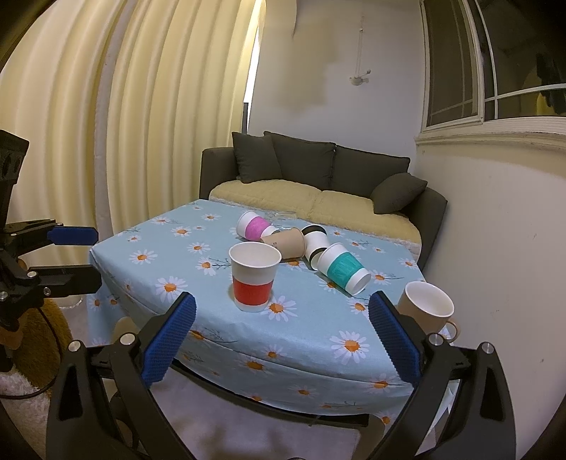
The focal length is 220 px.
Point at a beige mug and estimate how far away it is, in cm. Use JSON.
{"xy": [423, 310], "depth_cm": 25.2}
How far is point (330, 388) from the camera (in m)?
0.277
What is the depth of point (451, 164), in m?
0.802
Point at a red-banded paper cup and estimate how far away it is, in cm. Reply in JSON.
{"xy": [254, 261], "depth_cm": 30.0}
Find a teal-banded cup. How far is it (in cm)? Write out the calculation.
Location: (336, 262)
Edge pixels: (332, 281), (355, 258)
Span in pixels = √((355 − 332)² + (281 − 258)²) = 33 px
True span ≈ 6.0 cm
Distance from the camera = focal length × true span ÷ span in pixels = 220 × 6.0 ÷ 33 = 40.0 cm
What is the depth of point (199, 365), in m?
0.373
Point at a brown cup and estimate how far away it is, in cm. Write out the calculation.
Location: (287, 241)
Edge pixels: (280, 232), (288, 258)
Span in pixels = √((288 − 280)² + (258 − 232)²) = 27 px
True span ≈ 5.8 cm
Distance from the camera = focal length × true span ÷ span in pixels = 220 × 5.8 ÷ 27 = 47.3 cm
